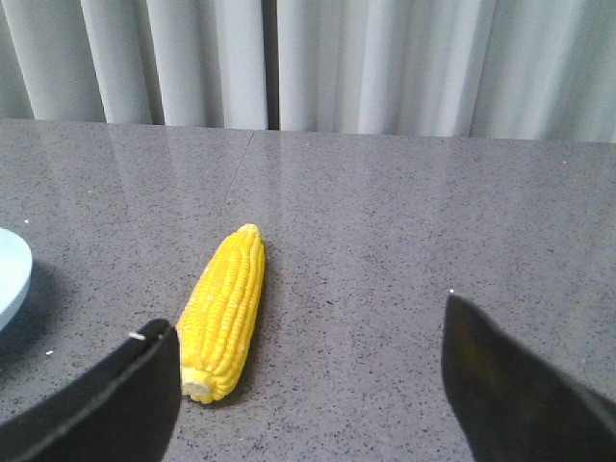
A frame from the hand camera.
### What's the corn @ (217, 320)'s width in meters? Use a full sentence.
Measured across, the corn @ (217, 320) comes to 0.048 m.

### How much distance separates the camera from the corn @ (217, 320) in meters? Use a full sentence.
The depth of the corn @ (217, 320) is 0.314 m.

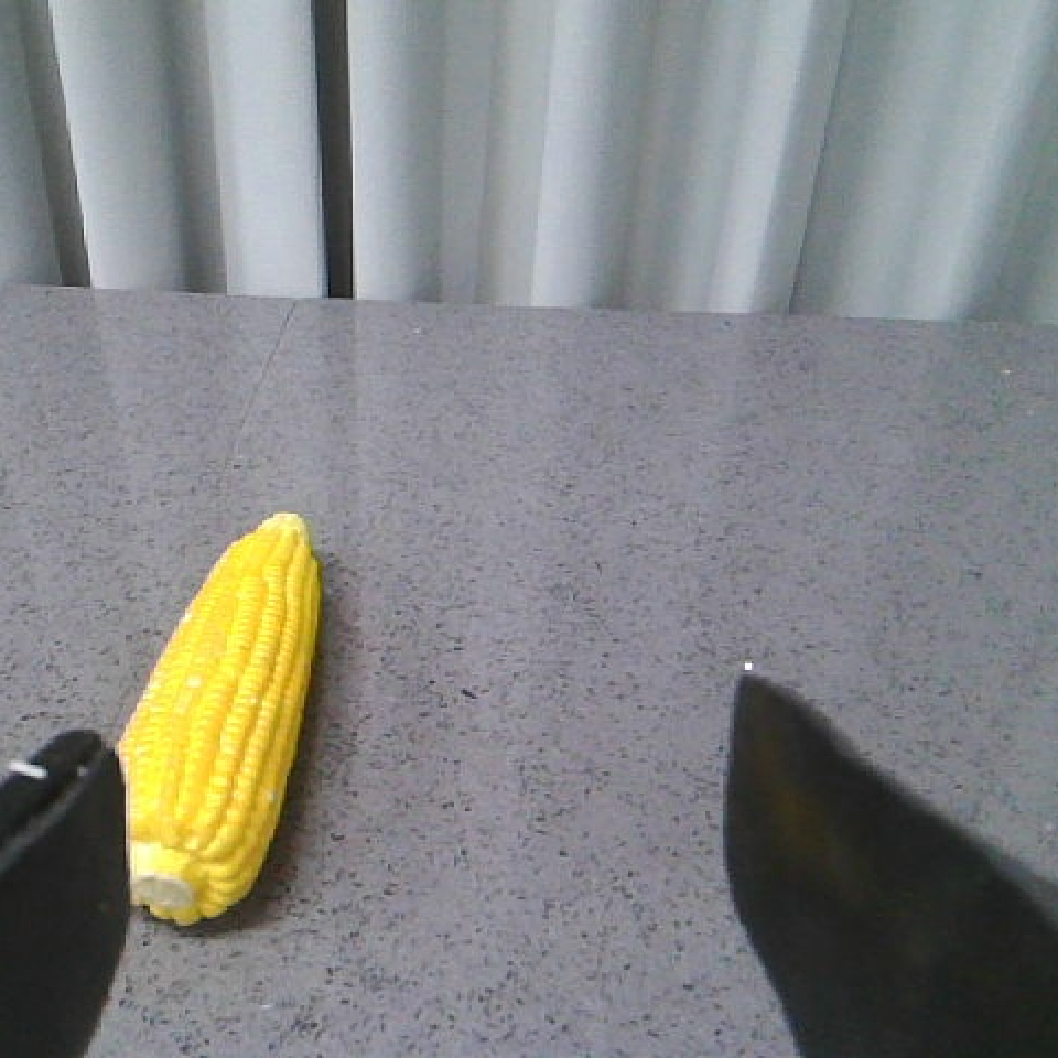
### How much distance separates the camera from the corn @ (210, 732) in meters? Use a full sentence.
The depth of the corn @ (210, 732) is 0.314 m.

